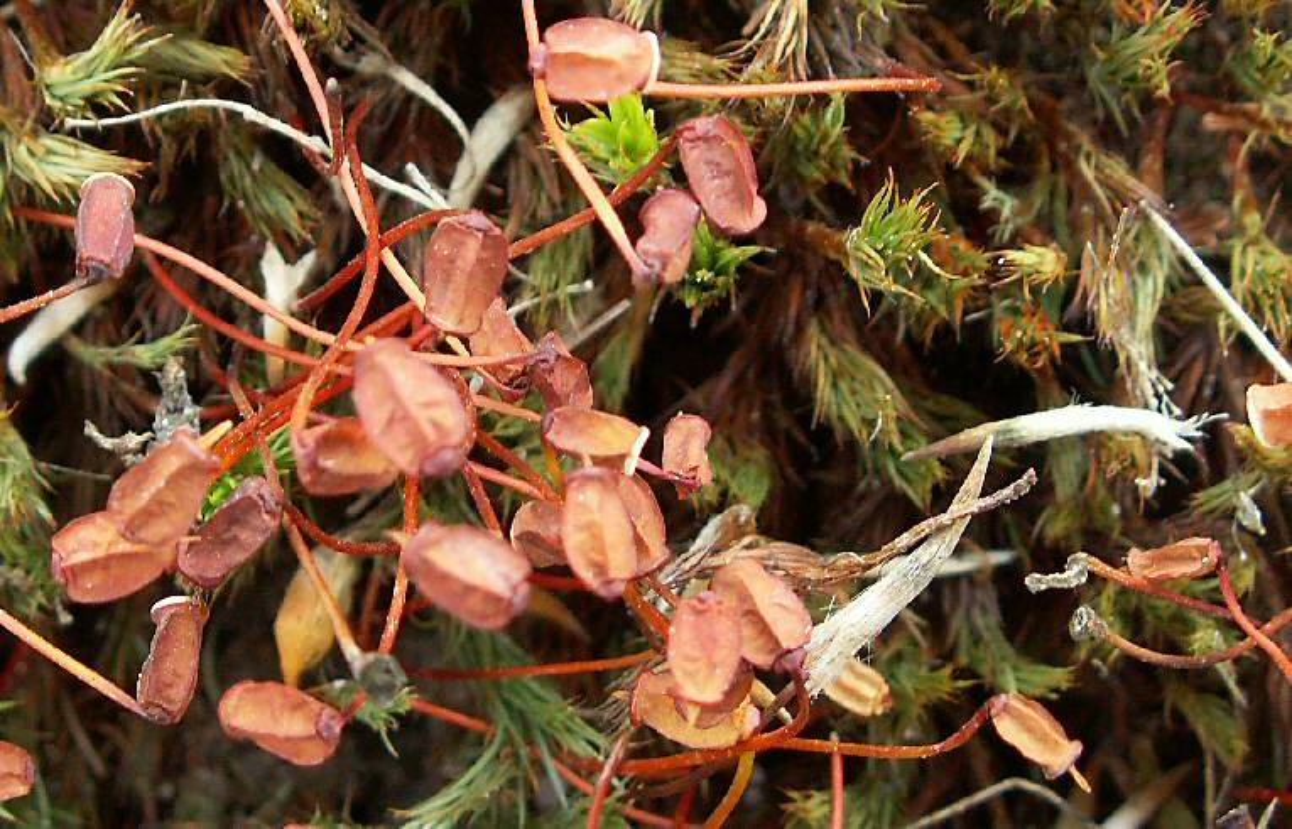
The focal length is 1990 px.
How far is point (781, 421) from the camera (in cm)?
7.7
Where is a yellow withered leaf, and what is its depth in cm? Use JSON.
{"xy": [311, 613], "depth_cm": 7.3}
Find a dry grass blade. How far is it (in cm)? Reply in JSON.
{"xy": [887, 593], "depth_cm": 6.8}
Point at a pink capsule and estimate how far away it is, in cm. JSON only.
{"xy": [595, 59], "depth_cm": 6.0}
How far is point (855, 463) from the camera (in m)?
0.077
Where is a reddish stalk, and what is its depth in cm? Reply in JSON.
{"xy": [198, 269], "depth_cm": 6.7}
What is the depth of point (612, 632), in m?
0.078
